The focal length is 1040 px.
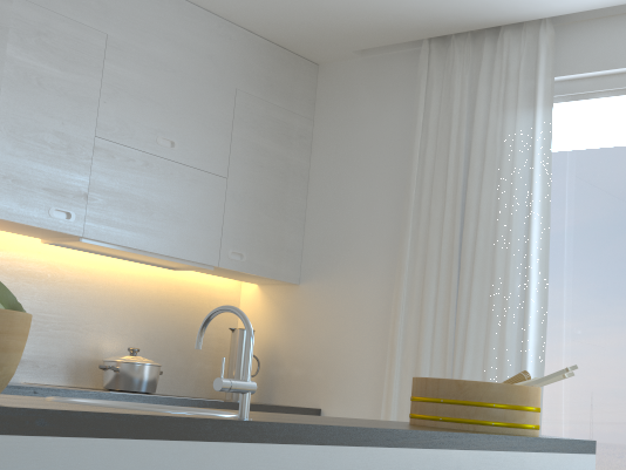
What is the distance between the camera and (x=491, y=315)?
4.41 meters

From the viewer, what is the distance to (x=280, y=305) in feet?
17.3

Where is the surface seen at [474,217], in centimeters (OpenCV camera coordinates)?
(71, -8, 457)

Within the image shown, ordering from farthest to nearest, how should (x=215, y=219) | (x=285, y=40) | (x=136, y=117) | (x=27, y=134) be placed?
(x=285, y=40) → (x=215, y=219) → (x=136, y=117) → (x=27, y=134)

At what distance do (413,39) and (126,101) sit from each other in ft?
4.69

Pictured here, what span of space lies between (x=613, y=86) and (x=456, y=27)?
748mm

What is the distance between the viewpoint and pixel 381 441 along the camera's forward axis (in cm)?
221

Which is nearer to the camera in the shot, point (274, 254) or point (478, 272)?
point (478, 272)

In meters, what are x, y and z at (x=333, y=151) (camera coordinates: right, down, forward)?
(0.10, -0.42, 5.22)

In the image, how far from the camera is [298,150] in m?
5.23

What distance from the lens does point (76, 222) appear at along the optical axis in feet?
13.5

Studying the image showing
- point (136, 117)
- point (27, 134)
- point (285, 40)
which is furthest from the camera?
point (285, 40)

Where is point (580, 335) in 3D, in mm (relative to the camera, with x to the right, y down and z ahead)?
(1116, 420, 4363)

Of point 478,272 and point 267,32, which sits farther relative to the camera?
point 267,32

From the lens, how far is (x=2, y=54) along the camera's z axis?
361cm

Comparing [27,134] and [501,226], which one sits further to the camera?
[501,226]

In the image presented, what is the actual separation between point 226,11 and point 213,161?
0.69 m

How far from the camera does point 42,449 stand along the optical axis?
152cm

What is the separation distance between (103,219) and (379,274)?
1.39 m

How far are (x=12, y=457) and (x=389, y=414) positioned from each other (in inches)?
130

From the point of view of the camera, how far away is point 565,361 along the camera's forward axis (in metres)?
4.38

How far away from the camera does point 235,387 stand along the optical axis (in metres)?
1.93

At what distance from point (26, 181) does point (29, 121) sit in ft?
0.76
